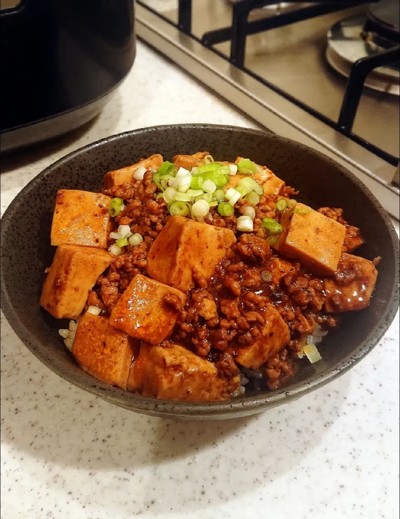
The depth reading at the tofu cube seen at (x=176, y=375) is 0.236 m.
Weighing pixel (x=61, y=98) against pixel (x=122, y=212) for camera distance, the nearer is pixel (x=122, y=212).
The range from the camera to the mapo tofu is 0.264 m.
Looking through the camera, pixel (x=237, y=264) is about 0.271 m away.
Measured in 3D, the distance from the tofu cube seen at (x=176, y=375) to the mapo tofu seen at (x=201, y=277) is 0.046 m.
